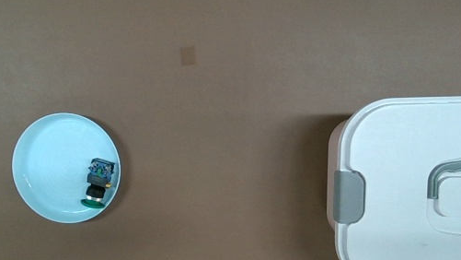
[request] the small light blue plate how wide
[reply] 183mm
